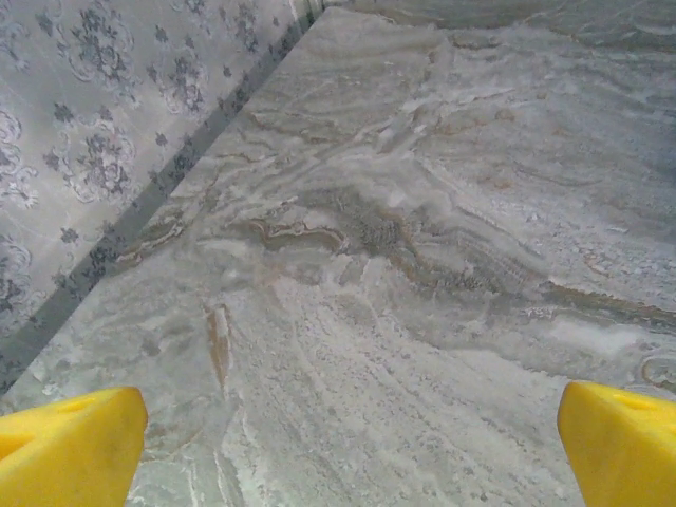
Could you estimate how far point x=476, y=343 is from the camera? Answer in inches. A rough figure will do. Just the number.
8

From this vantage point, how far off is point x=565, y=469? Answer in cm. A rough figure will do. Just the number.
16

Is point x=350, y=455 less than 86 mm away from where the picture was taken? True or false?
False.

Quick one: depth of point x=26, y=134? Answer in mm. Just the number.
270

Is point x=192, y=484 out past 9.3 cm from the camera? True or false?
True.

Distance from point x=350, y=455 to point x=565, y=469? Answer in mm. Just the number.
84

